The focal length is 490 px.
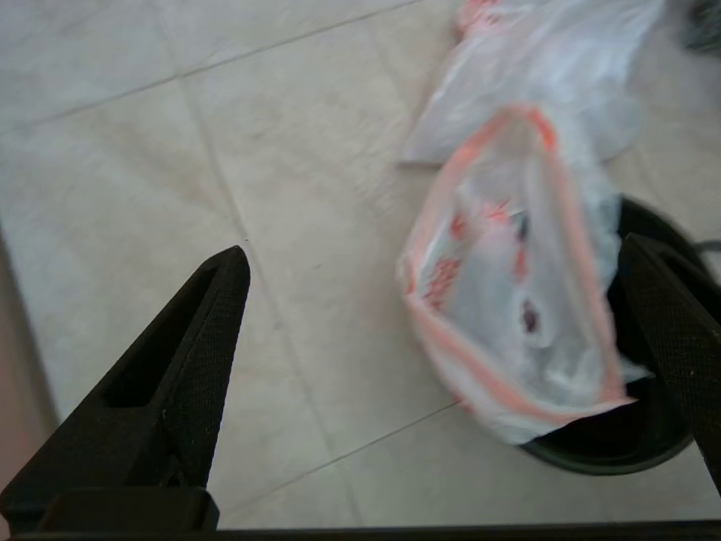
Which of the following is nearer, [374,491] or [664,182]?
[374,491]

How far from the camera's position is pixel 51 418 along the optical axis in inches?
24.96

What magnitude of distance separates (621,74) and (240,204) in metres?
0.563

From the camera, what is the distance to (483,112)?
0.676m

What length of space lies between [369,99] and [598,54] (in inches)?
13.08

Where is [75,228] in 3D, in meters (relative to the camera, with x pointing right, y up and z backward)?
(-0.396, 0.058, -0.699)

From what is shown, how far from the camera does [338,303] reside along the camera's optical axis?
0.683 m

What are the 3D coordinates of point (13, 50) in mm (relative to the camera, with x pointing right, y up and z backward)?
(-519, 329, -762)

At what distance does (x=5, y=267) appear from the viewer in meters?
0.687

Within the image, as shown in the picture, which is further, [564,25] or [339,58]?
[339,58]

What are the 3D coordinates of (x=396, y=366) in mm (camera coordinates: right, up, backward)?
(50, -133, -673)

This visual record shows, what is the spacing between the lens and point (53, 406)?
646 millimetres

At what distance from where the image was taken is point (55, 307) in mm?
681

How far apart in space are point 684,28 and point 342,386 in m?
0.798

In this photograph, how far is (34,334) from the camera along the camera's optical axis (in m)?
0.672

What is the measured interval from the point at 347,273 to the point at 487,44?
0.385 meters

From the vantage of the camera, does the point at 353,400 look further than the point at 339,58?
No

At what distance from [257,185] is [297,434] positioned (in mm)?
354

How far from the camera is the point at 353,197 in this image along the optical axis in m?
0.724

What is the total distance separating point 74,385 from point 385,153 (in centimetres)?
52.9

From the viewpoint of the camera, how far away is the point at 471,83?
680 mm
